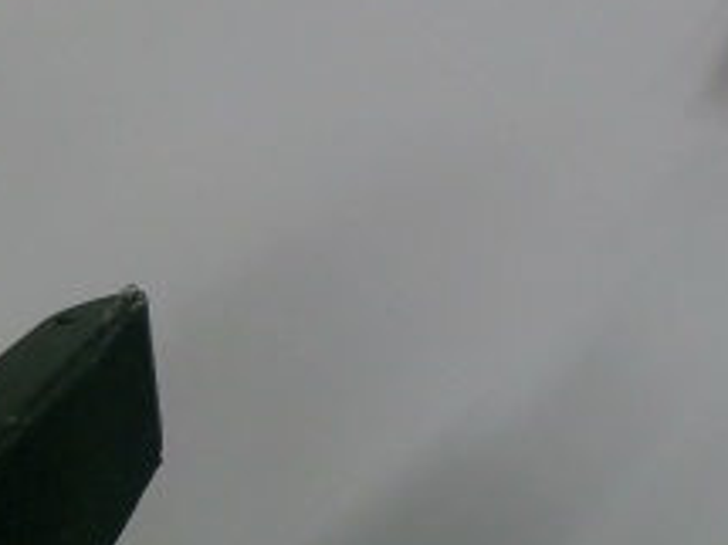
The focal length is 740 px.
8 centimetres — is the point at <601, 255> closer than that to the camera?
no
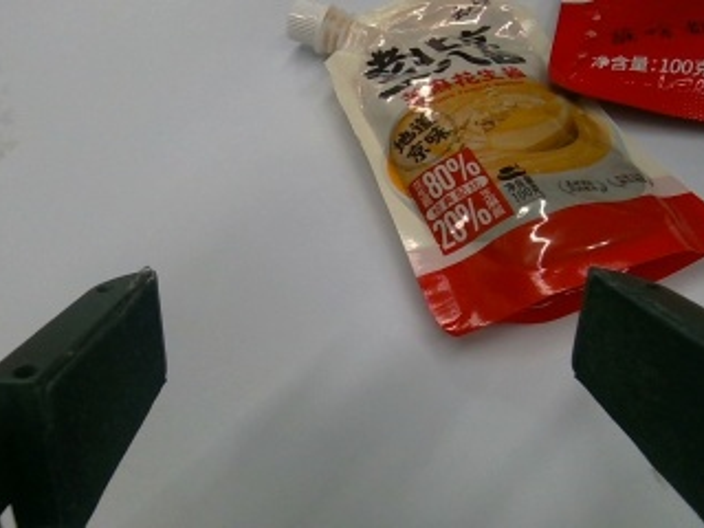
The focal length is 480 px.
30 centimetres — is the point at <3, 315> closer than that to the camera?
yes
